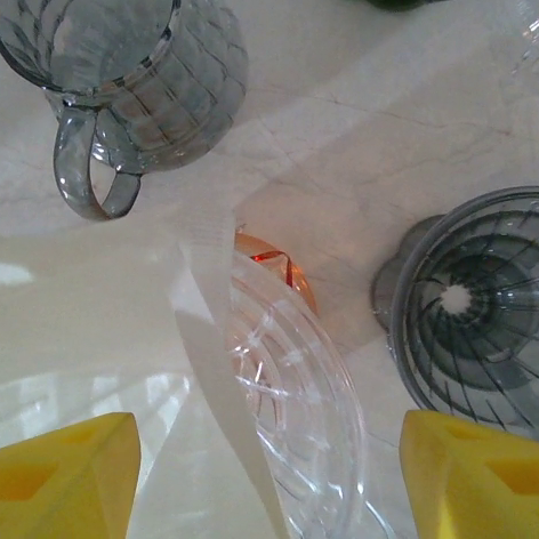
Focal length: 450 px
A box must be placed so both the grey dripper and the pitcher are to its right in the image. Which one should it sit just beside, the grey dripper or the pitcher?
The pitcher.
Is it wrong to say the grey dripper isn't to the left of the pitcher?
No.
